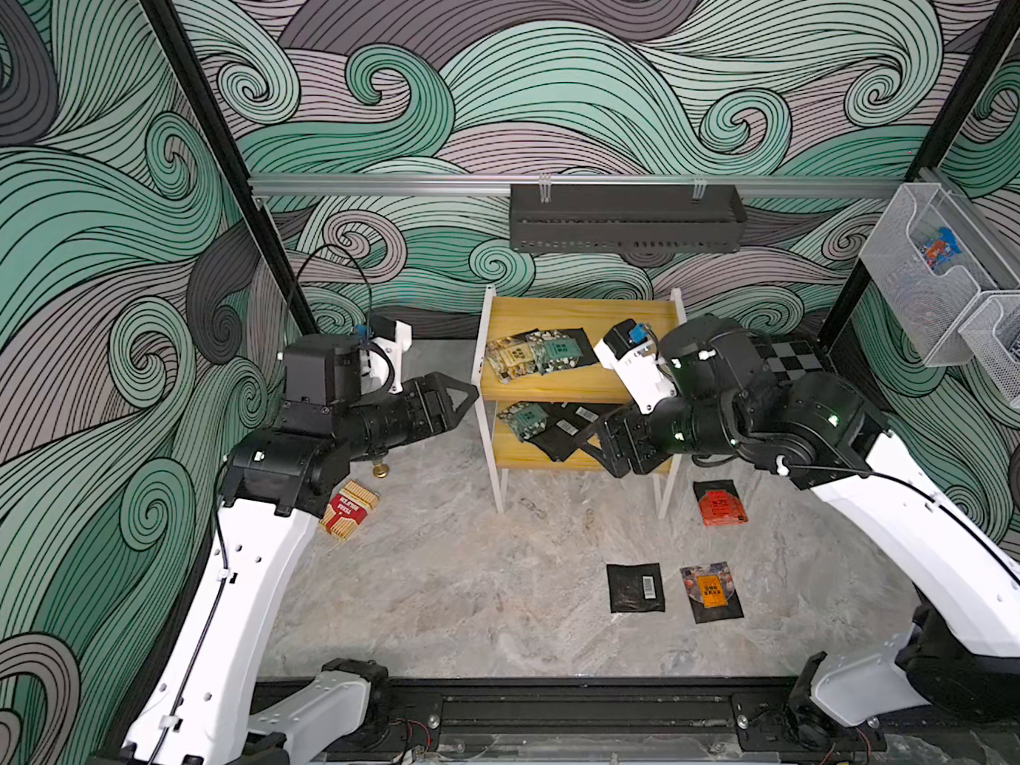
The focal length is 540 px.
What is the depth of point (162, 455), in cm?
78.7
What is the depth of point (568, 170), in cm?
97.4
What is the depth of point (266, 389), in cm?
108.3
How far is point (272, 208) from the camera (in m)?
1.025
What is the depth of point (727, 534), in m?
0.934
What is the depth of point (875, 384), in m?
1.102
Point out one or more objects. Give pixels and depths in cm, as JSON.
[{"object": "yellow oolong tea bag", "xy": [511, 357], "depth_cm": 74.3}, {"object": "black tea bag barcode top", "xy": [634, 588], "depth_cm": 86.9}, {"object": "green jasmine tea bag", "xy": [526, 419], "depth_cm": 88.7}]
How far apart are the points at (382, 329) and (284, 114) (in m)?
0.545
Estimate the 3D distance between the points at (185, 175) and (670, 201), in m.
0.803
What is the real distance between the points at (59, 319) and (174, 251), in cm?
23.3
